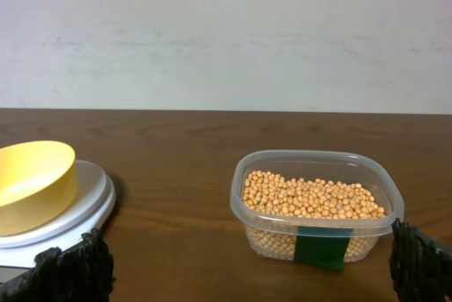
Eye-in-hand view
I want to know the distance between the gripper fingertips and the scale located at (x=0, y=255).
11.9 in.

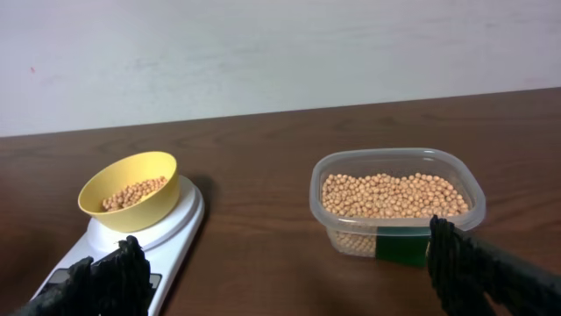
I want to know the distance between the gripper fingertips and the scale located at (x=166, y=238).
11.0 in.

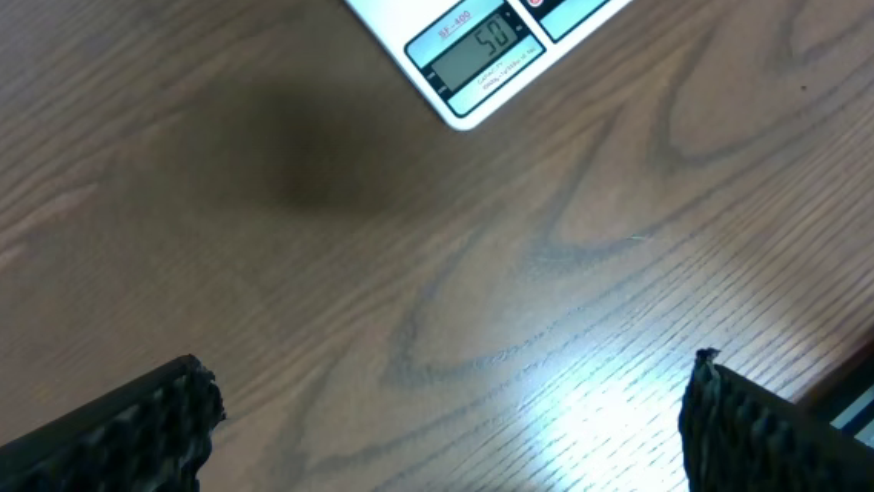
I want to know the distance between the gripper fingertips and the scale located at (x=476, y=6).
10.1 in.

